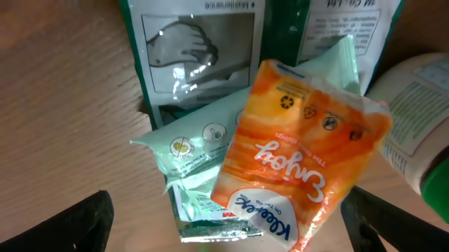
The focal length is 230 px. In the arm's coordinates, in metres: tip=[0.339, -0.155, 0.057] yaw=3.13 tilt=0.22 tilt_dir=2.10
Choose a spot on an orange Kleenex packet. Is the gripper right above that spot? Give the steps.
Orange Kleenex packet: at (302, 154)
Where the gripper would land: (220, 193)
Offset right in the picture ≈ 0.033 m
Offset up in the picture ≈ 0.022 m
Picture right, in the arm's axes = (cos(yaw), sin(yaw)) = (cos(3.13), sin(3.13)) = (-1.000, 0.012)
Picture up, in the arm's axes = (-sin(yaw), cos(yaw)) = (-0.012, -1.000)
Move = offset right × picture right + offset up × picture up = 0.033 × (-1.000, 0.012) + 0.022 × (-0.012, -1.000) = (-0.033, -0.022) m
Goal = tip + move = (0.339, -0.155) + (-0.033, -0.022) = (0.306, -0.177) m
Length of the move = √((-0.033)² + (-0.022)²) = 0.040 m
Lined up (within 0.02 m)? 0.040 ≥ 0.02, so no
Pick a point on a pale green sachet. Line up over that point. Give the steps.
Pale green sachet: at (203, 140)
Where the gripper would land: (220, 193)
Offset right in the picture ≈ -0.005 m
Offset up in the picture ≈ 0.007 m
Picture right, in the arm's axes = (cos(yaw), sin(yaw)) = (cos(3.13), sin(3.13)) = (-1.000, 0.012)
Picture up, in the arm's axes = (-sin(yaw), cos(yaw)) = (-0.012, -1.000)
Move = offset right × picture right + offset up × picture up = -0.005 × (-1.000, 0.012) + 0.007 × (-0.012, -1.000) = (0.005, -0.007) m
Goal = tip + move = (0.339, -0.155) + (0.005, -0.007) = (0.344, -0.162) m
Length of the move = √(0.005² + (-0.007)²) = 0.009 m
Lined up before the move (within 0.02 m)? 0.009 < 0.02, so yes
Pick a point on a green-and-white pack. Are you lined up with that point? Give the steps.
Green-and-white pack: at (196, 42)
Where the gripper would land: (220, 193)
Offset right in the picture ≈ -0.006 m
Offset up in the picture ≈ 0.053 m
Picture right, in the arm's axes = (cos(yaw), sin(yaw)) = (cos(3.13), sin(3.13)) = (-1.000, 0.012)
Picture up, in the arm's axes = (-sin(yaw), cos(yaw)) = (-0.012, -1.000)
Move = offset right × picture right + offset up × picture up = -0.006 × (-1.000, 0.012) + 0.053 × (-0.012, -1.000) = (0.005, -0.053) m
Goal = tip + move = (0.339, -0.155) + (0.005, -0.053) = (0.344, -0.208) m
Length of the move = √(0.005² + (-0.053)²) = 0.053 m
Lined up (within 0.02 m)? 0.053 ≥ 0.02, so no
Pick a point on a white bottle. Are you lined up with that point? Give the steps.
White bottle: at (414, 105)
Where the gripper would land: (220, 193)
Offset right in the picture ≈ 0.101 m
Offset up in the picture ≈ 0.026 m
Picture right, in the arm's axes = (cos(yaw), sin(yaw)) = (cos(3.13), sin(3.13)) = (-1.000, 0.012)
Picture up, in the arm's axes = (-sin(yaw), cos(yaw)) = (-0.012, -1.000)
Move = offset right × picture right + offset up × picture up = 0.101 × (-1.000, 0.012) + 0.026 × (-0.012, -1.000) = (-0.101, -0.025) m
Goal = tip + move = (0.339, -0.155) + (-0.101, -0.025) = (0.238, -0.180) m
Length of the move = √((-0.101)² + (-0.025)²) = 0.104 m
Lined up (within 0.02 m)? 0.104 ≥ 0.02, so no
